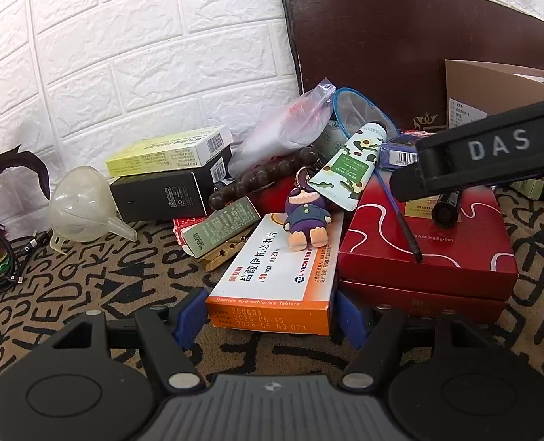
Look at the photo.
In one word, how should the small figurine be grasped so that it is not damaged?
Gently

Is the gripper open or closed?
The gripper is open, with its fingers apart.

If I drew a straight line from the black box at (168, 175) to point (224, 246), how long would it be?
8.3 cm

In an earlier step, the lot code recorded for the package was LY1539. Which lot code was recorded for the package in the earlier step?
Lot code LY1539

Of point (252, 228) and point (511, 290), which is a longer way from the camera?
point (252, 228)

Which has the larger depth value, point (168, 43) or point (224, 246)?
point (168, 43)

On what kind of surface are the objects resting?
The objects are resting on a brown surface with a dark, irregular pattern.

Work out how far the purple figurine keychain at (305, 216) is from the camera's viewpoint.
17.4 cm

